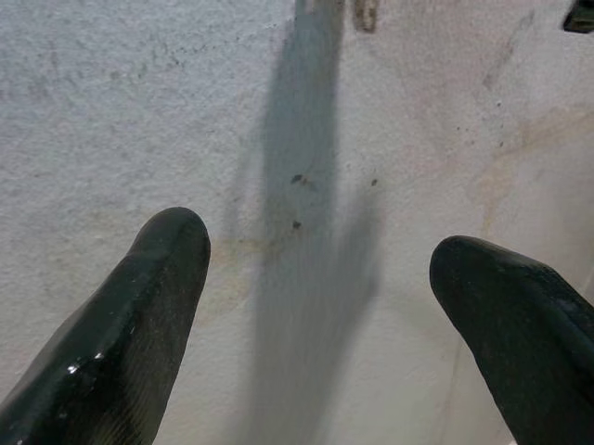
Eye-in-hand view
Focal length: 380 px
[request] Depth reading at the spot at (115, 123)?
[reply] Approximately 13 cm.
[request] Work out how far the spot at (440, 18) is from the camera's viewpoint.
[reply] Approximately 18 cm.
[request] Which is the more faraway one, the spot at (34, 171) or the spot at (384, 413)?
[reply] The spot at (384, 413).
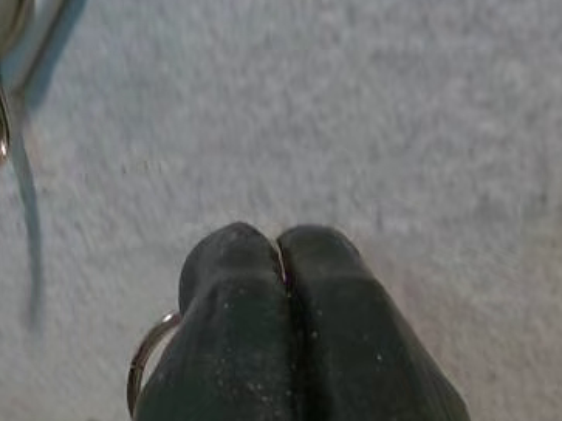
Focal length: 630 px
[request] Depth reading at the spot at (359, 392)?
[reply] Approximately 6 cm.
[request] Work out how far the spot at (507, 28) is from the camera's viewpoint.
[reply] Approximately 9 cm.
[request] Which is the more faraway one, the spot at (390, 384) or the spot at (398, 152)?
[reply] The spot at (398, 152).
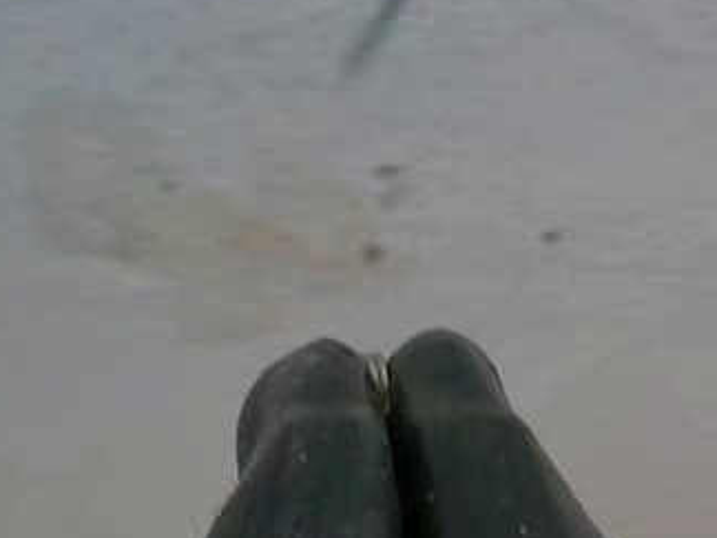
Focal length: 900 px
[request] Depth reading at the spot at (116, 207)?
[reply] Approximately 29 cm.
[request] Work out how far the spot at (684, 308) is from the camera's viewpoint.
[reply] Approximately 29 cm.
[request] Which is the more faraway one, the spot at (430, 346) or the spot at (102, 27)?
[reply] The spot at (102, 27).
